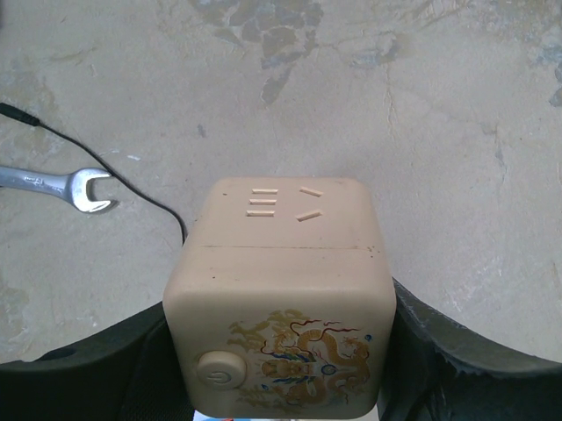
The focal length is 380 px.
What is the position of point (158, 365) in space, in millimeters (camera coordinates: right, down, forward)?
(-28, 36, 90)

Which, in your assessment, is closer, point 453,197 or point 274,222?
point 274,222

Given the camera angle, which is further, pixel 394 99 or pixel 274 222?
pixel 394 99

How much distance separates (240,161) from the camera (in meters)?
0.288

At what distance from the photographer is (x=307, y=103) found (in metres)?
0.292

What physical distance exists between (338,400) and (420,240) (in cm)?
20.2

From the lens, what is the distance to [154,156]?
0.289 metres

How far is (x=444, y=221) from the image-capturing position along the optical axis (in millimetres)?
284

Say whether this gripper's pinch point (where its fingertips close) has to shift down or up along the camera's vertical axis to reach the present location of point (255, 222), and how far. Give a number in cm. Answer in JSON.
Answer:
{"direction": "up", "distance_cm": 2.2}

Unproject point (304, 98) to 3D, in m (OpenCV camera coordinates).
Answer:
(0.019, -0.087, 0.293)

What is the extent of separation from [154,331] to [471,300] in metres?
0.262

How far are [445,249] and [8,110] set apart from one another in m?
0.337

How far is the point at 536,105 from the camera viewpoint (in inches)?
11.51

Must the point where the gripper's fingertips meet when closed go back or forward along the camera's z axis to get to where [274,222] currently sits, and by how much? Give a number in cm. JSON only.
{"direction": "back", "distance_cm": 4.0}

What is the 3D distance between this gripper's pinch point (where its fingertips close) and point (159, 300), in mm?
165

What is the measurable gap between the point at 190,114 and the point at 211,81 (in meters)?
0.030

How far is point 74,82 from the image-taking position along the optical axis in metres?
0.294

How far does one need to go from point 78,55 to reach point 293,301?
0.293 meters

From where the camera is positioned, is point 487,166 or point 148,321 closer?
point 148,321

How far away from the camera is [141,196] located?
0.926 ft

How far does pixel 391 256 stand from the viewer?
28.1cm

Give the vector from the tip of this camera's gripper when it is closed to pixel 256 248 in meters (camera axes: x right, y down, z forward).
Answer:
(-0.012, -0.016, -0.049)

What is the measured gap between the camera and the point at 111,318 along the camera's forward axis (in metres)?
0.278

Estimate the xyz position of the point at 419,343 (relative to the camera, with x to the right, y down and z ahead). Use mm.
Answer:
(31, 30, 82)

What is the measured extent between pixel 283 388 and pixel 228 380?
0.015 m
